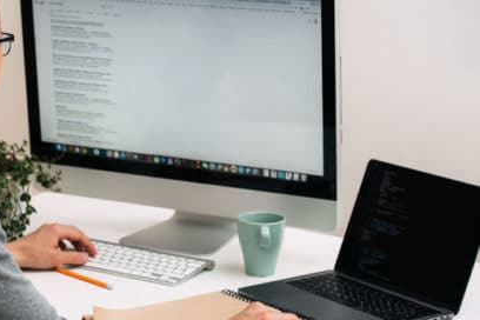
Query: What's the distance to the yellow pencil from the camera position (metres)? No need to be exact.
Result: 2.5 m.
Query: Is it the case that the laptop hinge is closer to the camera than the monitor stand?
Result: Yes.
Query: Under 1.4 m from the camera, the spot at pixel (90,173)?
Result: No.
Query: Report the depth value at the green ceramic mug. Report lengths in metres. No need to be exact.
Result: 2.4 m.
